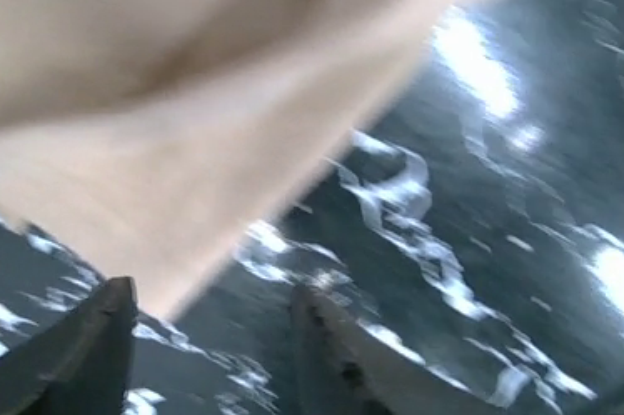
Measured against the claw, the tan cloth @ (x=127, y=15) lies left.
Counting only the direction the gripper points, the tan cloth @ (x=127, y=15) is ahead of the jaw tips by 10 cm.
